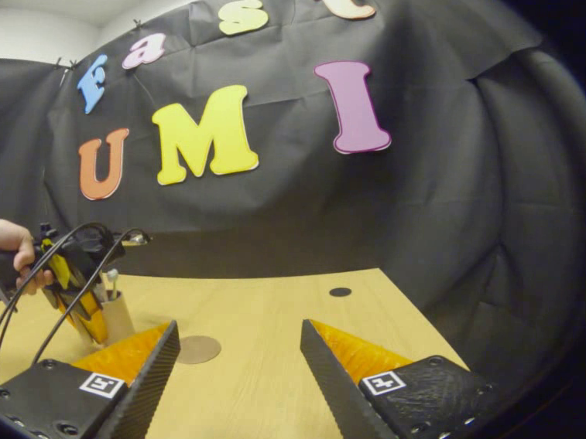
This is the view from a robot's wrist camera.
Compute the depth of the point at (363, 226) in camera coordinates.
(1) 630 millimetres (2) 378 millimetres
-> 1
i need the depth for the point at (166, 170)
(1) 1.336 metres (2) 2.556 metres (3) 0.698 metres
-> 3
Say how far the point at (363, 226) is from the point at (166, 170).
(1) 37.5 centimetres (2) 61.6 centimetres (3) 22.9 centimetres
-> 2
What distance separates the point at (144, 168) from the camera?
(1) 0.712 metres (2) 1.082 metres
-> 1
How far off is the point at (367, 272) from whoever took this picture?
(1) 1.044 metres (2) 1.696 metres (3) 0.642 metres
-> 3
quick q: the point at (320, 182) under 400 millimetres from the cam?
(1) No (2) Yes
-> 1
